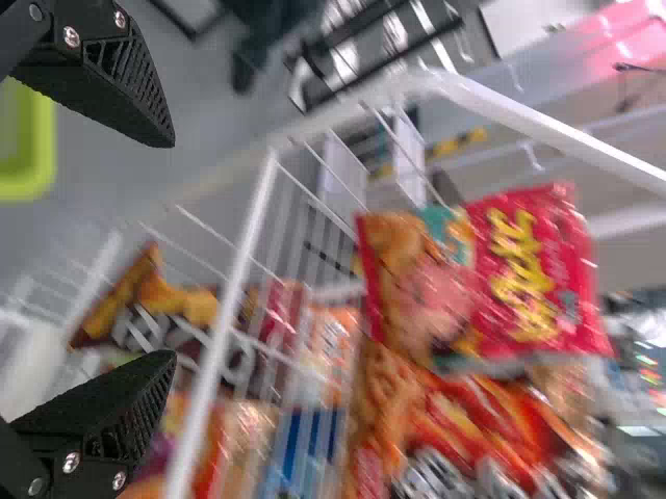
Prompt: Would you say the surface at x=529, y=361 or the surface at x=193, y=428 is farther from the camera?
Response: The surface at x=529, y=361

Prompt: which one closer to camera, the surface at x=394, y=384 or the surface at x=307, y=394?
Response: The surface at x=394, y=384

Prompt: The surface at x=572, y=219 is how far from the surface at x=529, y=361?
Response: 14.8 centimeters

